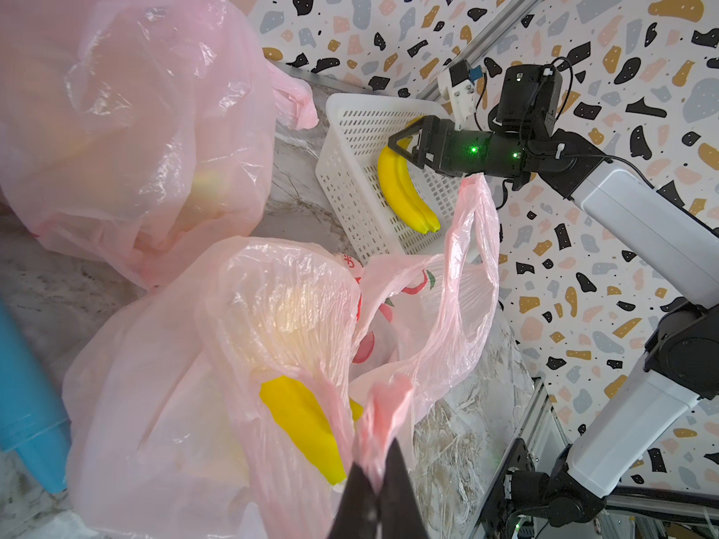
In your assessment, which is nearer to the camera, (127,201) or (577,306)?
(127,201)

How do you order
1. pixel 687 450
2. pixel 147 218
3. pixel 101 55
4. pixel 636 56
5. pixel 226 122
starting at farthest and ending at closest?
pixel 687 450 > pixel 636 56 > pixel 226 122 > pixel 147 218 > pixel 101 55

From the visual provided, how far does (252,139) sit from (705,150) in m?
0.729

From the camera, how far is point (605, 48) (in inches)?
21.56

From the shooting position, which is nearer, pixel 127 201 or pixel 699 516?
pixel 127 201

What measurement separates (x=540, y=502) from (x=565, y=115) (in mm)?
678

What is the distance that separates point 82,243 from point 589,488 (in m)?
0.614

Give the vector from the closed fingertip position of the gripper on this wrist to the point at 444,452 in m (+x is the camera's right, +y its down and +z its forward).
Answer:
(0.123, 0.208, 0.348)

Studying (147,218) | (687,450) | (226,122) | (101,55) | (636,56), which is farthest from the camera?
(687,450)

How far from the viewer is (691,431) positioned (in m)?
0.553

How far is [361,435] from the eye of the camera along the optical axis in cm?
8.5

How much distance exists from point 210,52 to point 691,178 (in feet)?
2.458

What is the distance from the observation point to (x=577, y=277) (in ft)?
2.107

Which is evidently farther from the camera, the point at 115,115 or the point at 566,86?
the point at 566,86

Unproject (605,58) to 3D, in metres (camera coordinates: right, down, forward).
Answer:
(0.466, -0.372, 0.549)

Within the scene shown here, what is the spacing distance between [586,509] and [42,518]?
598 millimetres

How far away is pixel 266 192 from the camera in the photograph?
26.7 centimetres

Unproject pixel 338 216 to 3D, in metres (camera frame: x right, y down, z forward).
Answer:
(-0.029, -0.071, 0.448)

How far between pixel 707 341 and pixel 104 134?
0.517 meters

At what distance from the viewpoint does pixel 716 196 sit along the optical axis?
1.592ft

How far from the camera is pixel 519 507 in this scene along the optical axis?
46.8cm

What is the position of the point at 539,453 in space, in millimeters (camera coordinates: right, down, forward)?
(390, 372, 610)

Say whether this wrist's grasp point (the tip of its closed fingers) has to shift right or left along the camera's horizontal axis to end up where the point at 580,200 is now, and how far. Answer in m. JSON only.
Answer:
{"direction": "right", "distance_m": 0.253}

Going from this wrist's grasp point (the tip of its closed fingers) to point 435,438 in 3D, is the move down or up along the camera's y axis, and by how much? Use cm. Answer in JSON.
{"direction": "down", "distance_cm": 18.5}

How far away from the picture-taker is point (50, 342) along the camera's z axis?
235 mm

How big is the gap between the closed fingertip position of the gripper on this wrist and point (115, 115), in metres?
0.205

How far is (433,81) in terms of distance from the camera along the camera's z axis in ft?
2.389
